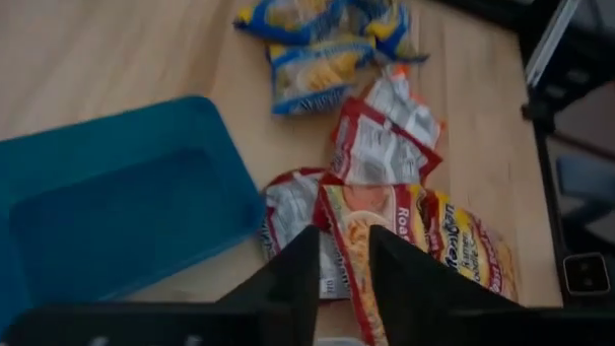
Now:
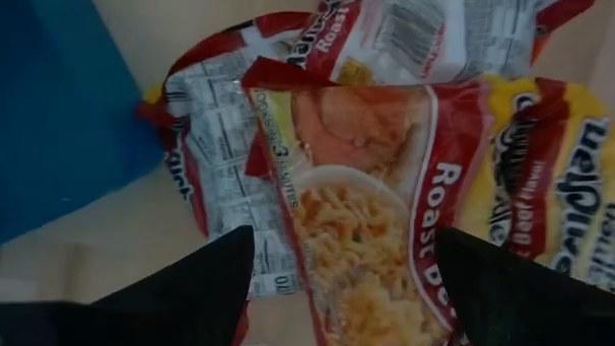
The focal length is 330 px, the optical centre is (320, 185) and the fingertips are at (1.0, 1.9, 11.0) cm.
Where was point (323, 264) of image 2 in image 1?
[360, 256]
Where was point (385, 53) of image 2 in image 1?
[363, 179]
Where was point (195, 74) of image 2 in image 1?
[282, 187]
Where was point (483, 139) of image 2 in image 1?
[412, 201]
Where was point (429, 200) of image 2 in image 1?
[400, 222]
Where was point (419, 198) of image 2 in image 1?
[395, 221]
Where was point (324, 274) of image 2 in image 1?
[361, 260]
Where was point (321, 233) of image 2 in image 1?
[357, 241]
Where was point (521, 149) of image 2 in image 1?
[425, 214]
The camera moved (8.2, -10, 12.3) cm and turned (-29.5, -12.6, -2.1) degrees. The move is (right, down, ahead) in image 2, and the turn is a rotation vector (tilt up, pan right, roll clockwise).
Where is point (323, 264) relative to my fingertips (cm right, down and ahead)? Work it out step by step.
In image 1: (360, 256)
Lens distortion: small
Without the rotation = (360, 256) rotated by (29.5, 12.6, 2.1) degrees = (441, 83)
Shift in y = 83 − 264 = -181 px
Pixels from centre = 83 − 185 = -102 px
Depth = (focal length × move down − pixels from centre × move ahead) ÷ shift = (330 × (-10) − (-102) × 12.3) ÷ (-181) = (-3300 − (-1254.6)) ÷ (-181) = -2045.4 ÷ (-181) = 11.3 cm
Right of the camera = (x − centre x) × depth ÷ focal length = (323 − 320) × 11.3 ÷ 330 = 0.1 cm
Down from the camera = (y − centre y) × depth ÷ focal length = (264 − 185) × 11.3 ÷ 330 = 2.7 cm
From the fingertips = (right, down, depth) − fingertips = (0.1, 2.7, 11.3) − (1.0, 1.9, 11.0) = (-0.9, 0.8, 0.3) cm
Between the fingers? yes
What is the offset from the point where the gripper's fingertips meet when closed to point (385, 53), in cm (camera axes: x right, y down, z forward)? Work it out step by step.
In image 1: (363, 179)
Lens distortion: small
Without the rotation = (363, 179) rotated by (29.5, 12.6, 2.1) degrees = (460, -13)
Shift in x = 460 − 385 = 75 px
Pixels from centre = 460 − 320 = 140 px
Depth = (focal length × move right − pixels from centre × move ahead) ÷ shift = (330 × 8.2 − 140 × 12.3) ÷ 75 = (2706 − 1722) ÷ 75 = 984 ÷ 75 = 13.1 cm
Right of the camera = (x − centre x) × depth ÷ focal length = (385 − 320) × 13.1 ÷ 330 = 2.6 cm
Down from the camera = (y − centre y) × depth ÷ focal length = (53 − 185) × 13.1 ÷ 330 = -5.2 cm
From the fingertips = (right, down, depth) − fingertips = (2.6, -5.2, 13.1) − (1.0, 1.9, 11.0) = (1.6, -7.1, 2.1) cm
Between the fingers? no
